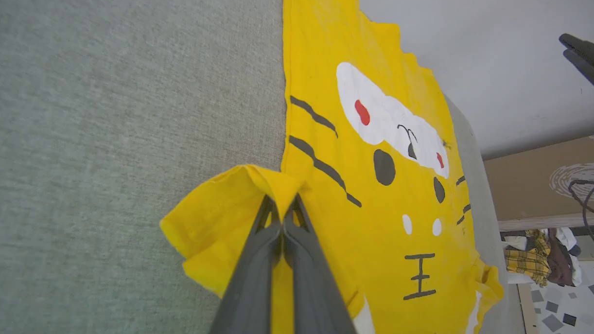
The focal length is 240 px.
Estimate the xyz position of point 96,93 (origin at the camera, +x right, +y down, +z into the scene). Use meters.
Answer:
(-0.090, -0.033, 0.103)

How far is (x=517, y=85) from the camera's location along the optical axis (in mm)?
654

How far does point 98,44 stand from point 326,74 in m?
0.154

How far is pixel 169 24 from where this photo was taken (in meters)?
0.131

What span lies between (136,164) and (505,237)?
1550 mm

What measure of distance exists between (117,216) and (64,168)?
0.028 m

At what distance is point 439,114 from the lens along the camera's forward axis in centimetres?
37.3

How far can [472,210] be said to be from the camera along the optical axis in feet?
1.261

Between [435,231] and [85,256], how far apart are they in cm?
29.9

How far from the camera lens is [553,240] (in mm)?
1068

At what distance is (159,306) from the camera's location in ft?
0.348

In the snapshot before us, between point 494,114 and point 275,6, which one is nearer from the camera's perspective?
point 275,6

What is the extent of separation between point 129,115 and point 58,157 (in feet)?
0.106

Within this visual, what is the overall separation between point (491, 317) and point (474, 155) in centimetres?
28.5

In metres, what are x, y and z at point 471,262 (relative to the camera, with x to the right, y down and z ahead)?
(0.230, 0.126, 0.320)

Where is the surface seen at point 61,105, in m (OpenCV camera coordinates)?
(-0.099, -0.026, 0.094)

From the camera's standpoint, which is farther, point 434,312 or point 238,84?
point 434,312

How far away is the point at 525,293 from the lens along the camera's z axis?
1.439 m

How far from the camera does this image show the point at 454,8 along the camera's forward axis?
1.550 ft

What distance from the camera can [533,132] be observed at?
85.7 centimetres

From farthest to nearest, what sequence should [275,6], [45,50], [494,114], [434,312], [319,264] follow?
[494,114], [434,312], [275,6], [45,50], [319,264]

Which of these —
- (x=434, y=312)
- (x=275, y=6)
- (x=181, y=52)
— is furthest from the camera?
(x=434, y=312)

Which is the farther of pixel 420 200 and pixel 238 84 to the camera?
pixel 420 200
